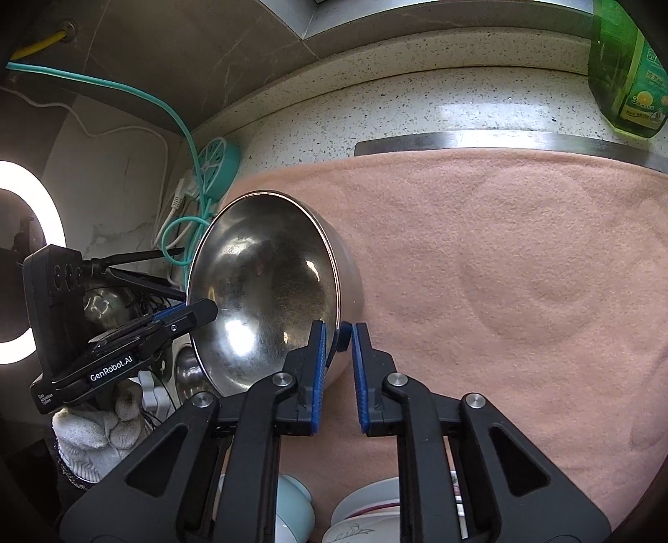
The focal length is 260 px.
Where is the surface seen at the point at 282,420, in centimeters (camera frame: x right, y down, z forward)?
(-1.5, 4.6, 6.4)

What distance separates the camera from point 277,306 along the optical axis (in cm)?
18.8

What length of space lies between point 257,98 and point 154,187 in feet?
0.894

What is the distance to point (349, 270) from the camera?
0.135 meters

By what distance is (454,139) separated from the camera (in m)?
0.193

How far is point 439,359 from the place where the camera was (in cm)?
14.8

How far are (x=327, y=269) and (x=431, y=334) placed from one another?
8.1cm

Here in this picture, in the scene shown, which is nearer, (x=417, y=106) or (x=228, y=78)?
(x=417, y=106)

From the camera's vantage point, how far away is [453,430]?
63 mm

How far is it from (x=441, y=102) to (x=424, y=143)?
57 millimetres

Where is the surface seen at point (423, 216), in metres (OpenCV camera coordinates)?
(0.061, -0.033, 0.170)

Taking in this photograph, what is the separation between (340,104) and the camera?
27.1 centimetres

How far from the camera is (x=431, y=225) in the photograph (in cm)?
16.6

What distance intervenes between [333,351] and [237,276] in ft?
0.379

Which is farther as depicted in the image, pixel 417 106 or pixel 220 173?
pixel 220 173

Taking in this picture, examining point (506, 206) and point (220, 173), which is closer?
point (506, 206)

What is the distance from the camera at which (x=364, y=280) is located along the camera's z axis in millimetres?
186

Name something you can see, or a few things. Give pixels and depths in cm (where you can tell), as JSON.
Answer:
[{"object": "pink towel", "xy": [501, 272], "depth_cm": 13.7}, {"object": "steel bowl", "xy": [267, 293], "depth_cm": 19.2}, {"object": "light-blue bowl", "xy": [292, 501]}]
